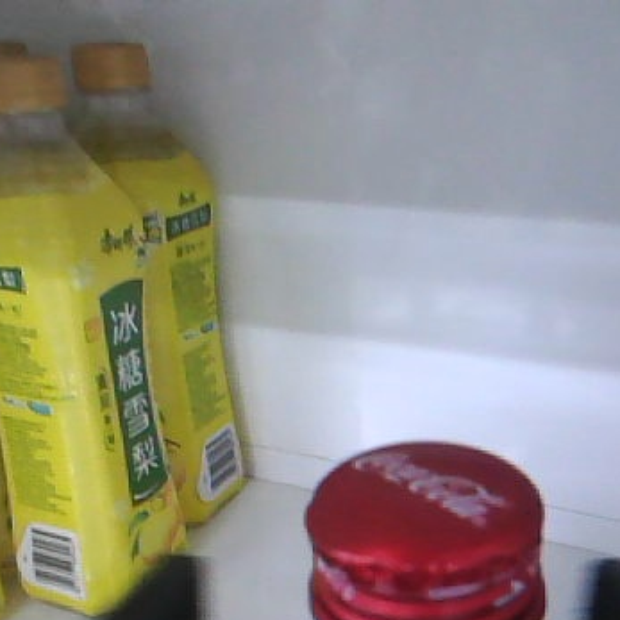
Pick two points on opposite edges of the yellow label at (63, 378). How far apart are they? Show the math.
Real size ≈ 17.2 cm
Edges: (37, 195), (98, 612)
Size in the image = √((98 - 37)² + (612 - 195)²) = 421 px
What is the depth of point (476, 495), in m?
0.10
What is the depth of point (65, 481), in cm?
35.0
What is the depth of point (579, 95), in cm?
34.6
